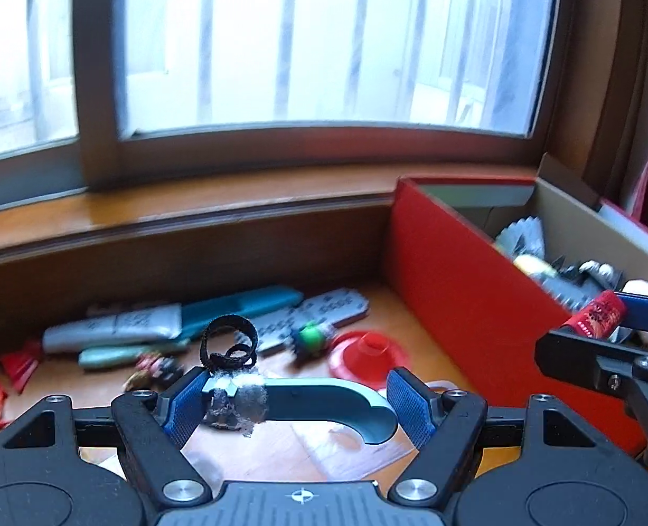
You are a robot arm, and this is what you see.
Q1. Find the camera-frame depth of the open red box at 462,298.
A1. Somewhere near 33 centimeters.

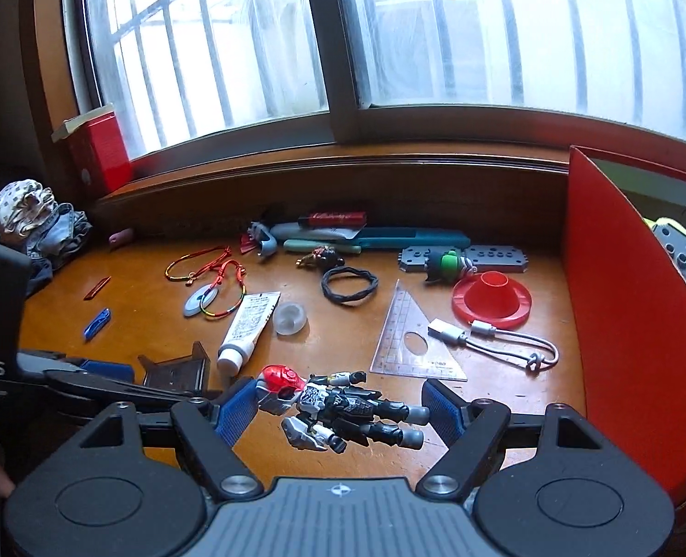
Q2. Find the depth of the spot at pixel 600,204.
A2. Somewhere near 20 centimeters.

